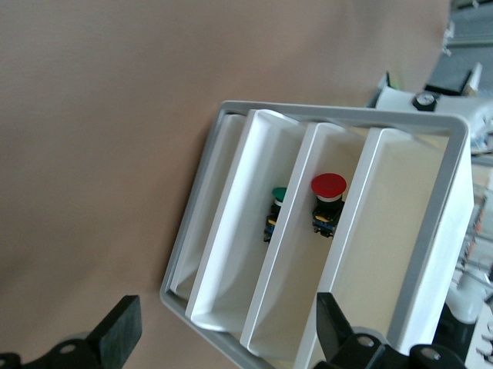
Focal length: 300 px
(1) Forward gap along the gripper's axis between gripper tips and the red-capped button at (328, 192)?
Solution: 16.5 centimeters
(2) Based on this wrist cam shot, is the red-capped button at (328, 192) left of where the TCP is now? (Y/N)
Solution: N
